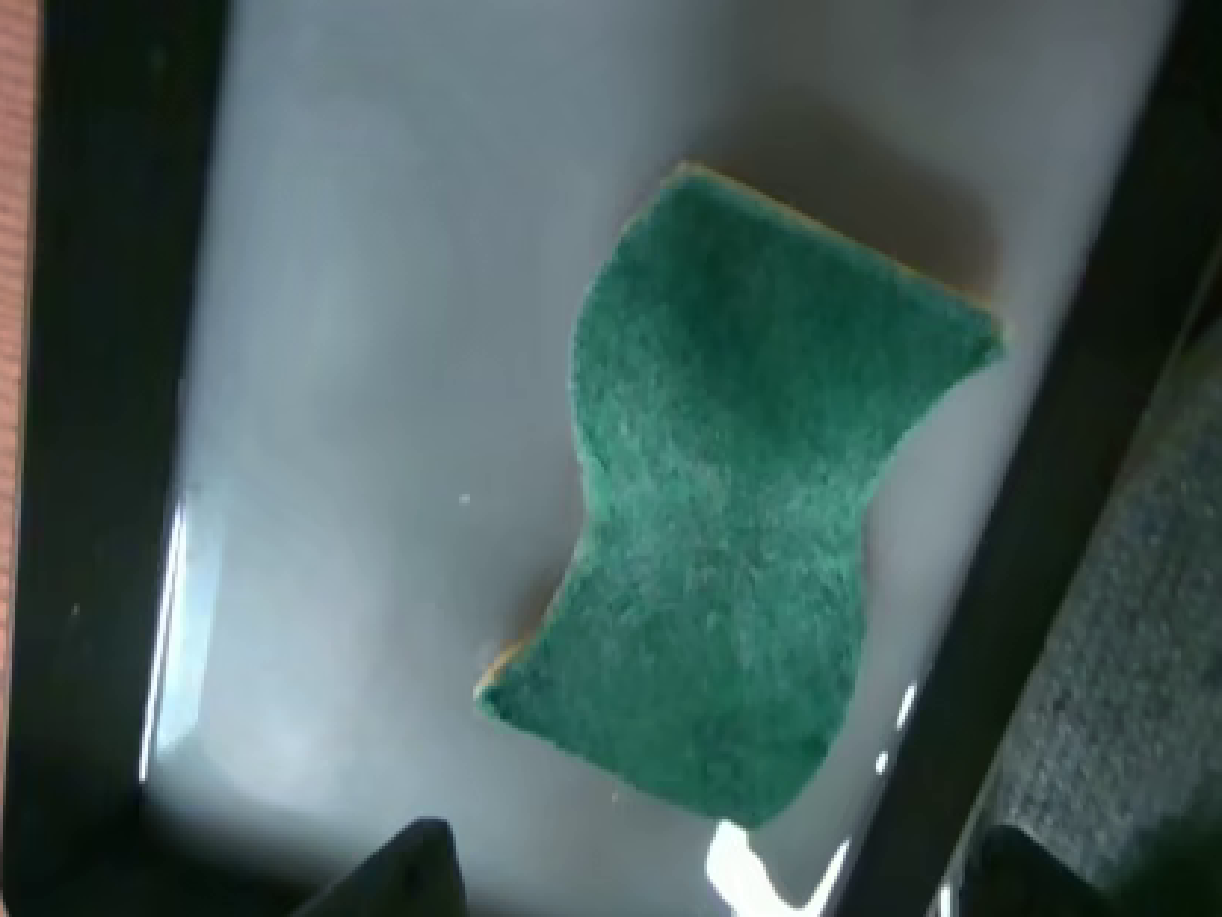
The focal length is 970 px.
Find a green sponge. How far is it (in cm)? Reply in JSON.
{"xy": [776, 350], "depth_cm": 16.8}
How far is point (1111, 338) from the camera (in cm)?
18.0
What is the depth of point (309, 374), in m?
0.202
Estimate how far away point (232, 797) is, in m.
0.235
